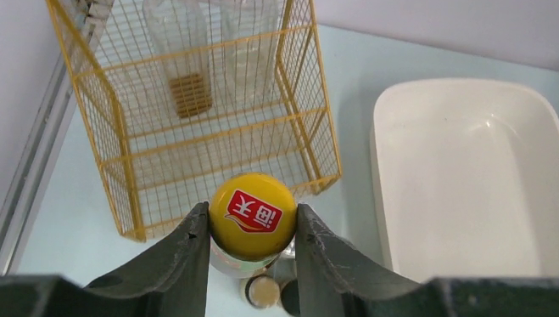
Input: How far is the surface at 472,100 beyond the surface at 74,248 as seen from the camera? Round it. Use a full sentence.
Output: The surface at 472,100 sits deeper in the scene than the surface at 74,248, by 10 cm.
